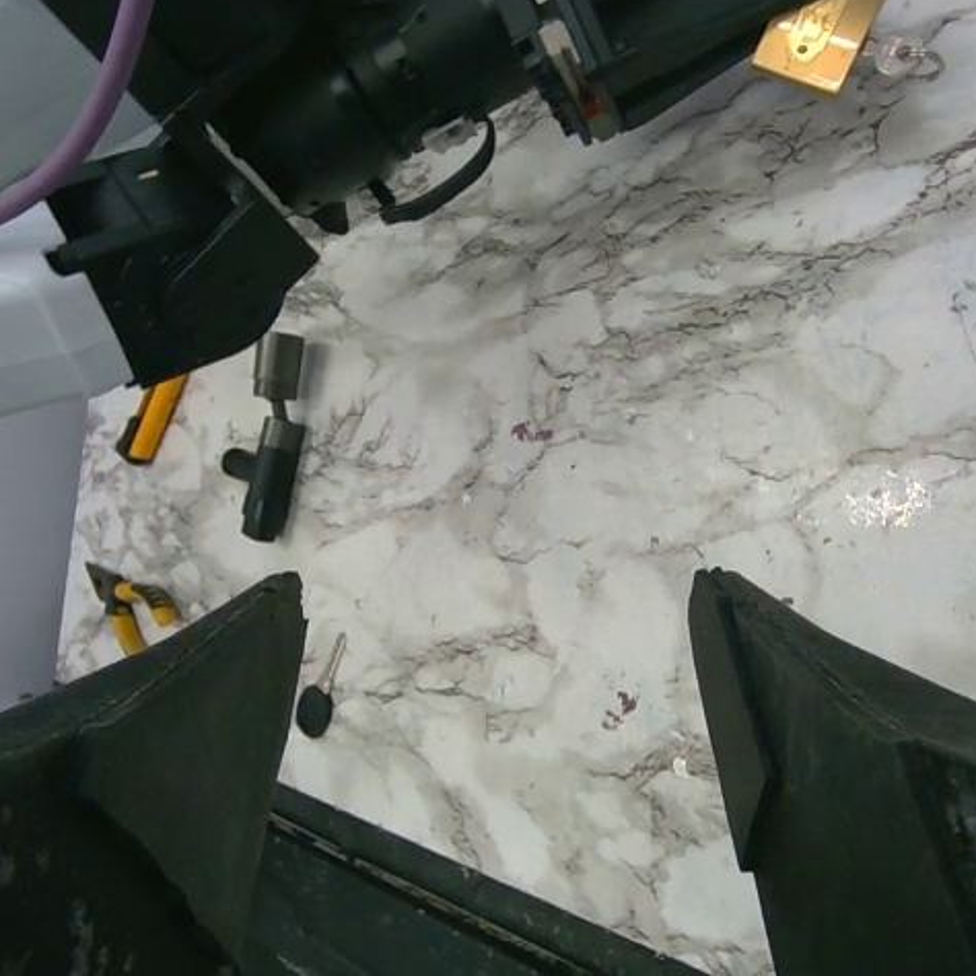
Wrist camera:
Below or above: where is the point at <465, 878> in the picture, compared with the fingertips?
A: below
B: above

A

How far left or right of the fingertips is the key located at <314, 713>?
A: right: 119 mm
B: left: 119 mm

B

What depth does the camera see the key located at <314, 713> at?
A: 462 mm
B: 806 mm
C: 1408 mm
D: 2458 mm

A

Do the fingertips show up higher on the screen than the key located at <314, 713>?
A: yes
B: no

A

